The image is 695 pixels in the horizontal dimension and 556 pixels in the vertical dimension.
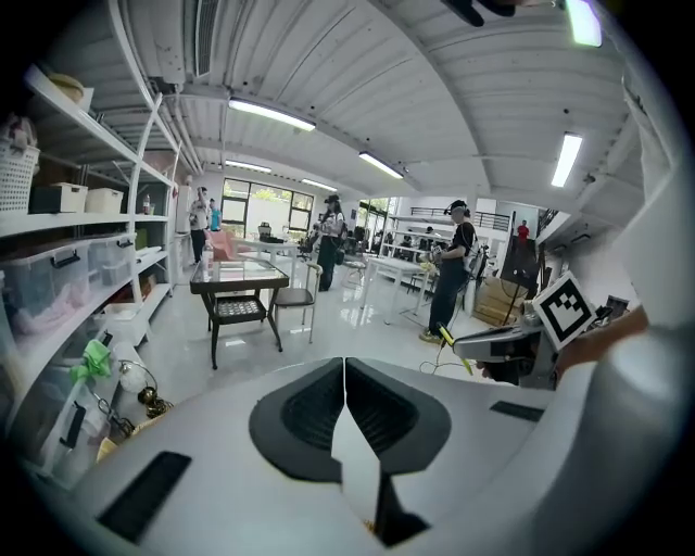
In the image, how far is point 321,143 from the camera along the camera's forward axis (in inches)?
108.38

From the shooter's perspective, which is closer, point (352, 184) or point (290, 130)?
point (290, 130)

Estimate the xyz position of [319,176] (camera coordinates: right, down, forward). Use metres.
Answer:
(-0.696, -2.912, 4.109)

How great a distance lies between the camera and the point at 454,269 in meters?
1.501

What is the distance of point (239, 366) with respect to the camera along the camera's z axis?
39.67 inches

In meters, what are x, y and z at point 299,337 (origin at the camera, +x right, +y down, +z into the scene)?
(-0.444, 0.552, 1.524)

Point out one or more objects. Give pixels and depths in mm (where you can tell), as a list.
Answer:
- knife (467, 364)
- black-framed table (237, 286): 877 mm

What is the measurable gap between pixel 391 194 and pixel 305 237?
10.357 feet

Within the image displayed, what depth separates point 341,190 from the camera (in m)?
5.021

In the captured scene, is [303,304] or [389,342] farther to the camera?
[389,342]

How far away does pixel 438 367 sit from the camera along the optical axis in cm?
136.7

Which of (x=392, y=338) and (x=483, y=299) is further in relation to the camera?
(x=483, y=299)

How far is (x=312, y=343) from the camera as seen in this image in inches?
58.15

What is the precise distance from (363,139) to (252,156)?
261.5 centimetres

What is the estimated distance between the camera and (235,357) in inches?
42.23

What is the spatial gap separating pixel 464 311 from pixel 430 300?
2.533 ft

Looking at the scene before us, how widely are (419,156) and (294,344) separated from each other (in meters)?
3.798

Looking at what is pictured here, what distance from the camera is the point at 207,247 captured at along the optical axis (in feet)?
2.580
